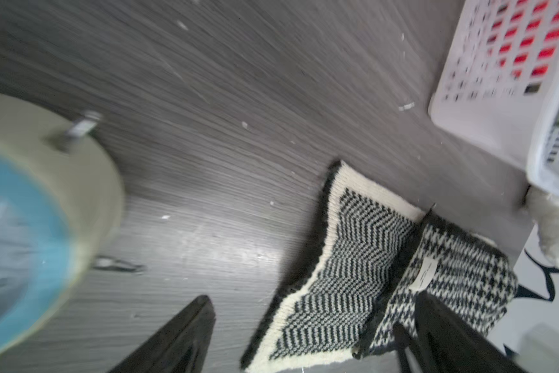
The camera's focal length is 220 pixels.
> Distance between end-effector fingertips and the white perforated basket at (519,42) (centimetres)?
21.9 centimetres in a straight line.
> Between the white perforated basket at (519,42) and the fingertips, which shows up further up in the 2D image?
In the 2D image, the white perforated basket at (519,42) appears further up.
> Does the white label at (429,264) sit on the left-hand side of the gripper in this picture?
No
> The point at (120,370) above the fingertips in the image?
No.
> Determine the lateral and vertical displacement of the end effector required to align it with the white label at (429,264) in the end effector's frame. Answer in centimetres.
It's 15.7 centimetres right and 12.4 centimetres down.
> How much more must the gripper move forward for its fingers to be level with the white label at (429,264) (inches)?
Still 5.8 inches.
